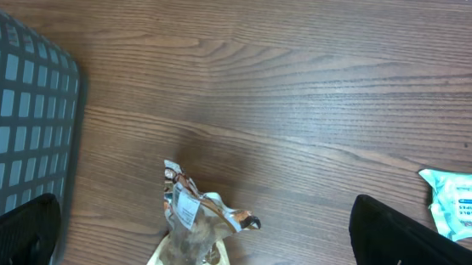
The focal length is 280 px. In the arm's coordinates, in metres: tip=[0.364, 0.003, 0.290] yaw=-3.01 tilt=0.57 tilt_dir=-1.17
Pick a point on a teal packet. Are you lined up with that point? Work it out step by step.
Teal packet: pixel (450, 208)
Going straight down, the gripper lands at: (235, 156)
Error right in the image ≈ 0.261 m
Error up in the image ≈ -0.058 m
Image right, in the arm's axes = (cos(yaw), sin(yaw)) = (cos(-3.01), sin(-3.01)) = (-0.991, -0.131)
Image up, in the arm's axes = (-sin(yaw), cos(yaw)) = (0.131, -0.991)
Move = error right × image right + error up × image up = 0.261 × (-0.991, -0.131) + (-0.058) × (0.131, -0.991) = (-0.266, 0.023) m
Target = tip + move = (0.364, 0.003) + (-0.266, 0.023) = (0.098, 0.026) m
Length of the move = √((-0.266)² + 0.023²) = 0.267 m
Lined up (within 0.02 m)? 0.267 ≥ 0.02, so no
